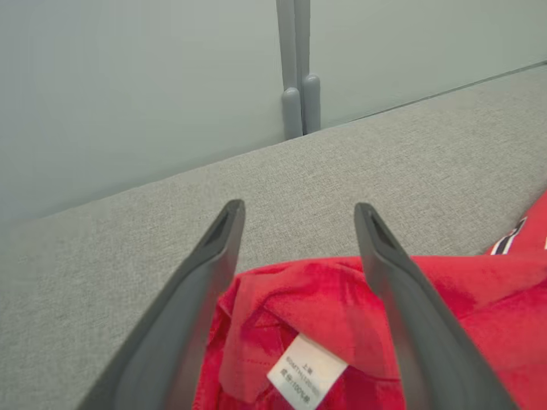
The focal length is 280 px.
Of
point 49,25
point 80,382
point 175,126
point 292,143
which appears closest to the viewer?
point 80,382

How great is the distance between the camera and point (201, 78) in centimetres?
44.2

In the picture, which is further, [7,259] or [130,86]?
[130,86]

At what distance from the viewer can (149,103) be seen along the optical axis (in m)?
0.443

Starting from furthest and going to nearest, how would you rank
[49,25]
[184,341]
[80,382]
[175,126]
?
1. [175,126]
2. [49,25]
3. [80,382]
4. [184,341]

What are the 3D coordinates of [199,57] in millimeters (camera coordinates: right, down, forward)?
(-111, -222, 415)

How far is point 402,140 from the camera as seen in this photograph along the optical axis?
0.835ft

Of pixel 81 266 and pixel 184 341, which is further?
pixel 81 266

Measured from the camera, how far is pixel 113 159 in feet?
1.611

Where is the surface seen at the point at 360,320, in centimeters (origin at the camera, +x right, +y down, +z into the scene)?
(3.9, 5.2, 12.3)

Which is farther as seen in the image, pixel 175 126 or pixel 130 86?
pixel 175 126

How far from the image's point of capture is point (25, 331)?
18.0 centimetres

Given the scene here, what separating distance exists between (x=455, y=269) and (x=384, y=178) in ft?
0.379

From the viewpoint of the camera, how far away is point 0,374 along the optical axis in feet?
0.544

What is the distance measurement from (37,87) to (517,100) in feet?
1.940

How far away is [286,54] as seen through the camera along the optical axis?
1.513ft

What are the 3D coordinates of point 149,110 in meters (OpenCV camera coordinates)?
(-0.199, -0.153, 0.450)

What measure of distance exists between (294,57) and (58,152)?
41.6 centimetres

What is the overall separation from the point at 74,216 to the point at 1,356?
10.8 cm

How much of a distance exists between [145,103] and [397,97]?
21.56 inches

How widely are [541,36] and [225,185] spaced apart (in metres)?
0.981

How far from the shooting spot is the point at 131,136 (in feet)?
1.548

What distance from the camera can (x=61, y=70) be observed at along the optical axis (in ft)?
1.203
